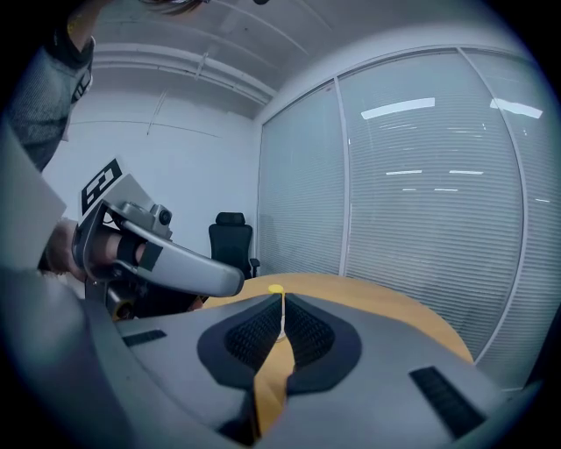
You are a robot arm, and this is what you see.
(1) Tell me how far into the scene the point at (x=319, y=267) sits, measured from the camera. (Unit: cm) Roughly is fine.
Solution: 104 cm
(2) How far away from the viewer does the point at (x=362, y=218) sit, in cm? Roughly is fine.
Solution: 79 cm
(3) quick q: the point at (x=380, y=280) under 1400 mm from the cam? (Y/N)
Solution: Y
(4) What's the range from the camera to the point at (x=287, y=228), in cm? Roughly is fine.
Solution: 130 cm
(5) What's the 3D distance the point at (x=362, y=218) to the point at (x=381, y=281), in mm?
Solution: 423 mm
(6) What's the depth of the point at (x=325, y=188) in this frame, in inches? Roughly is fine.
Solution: 39 in
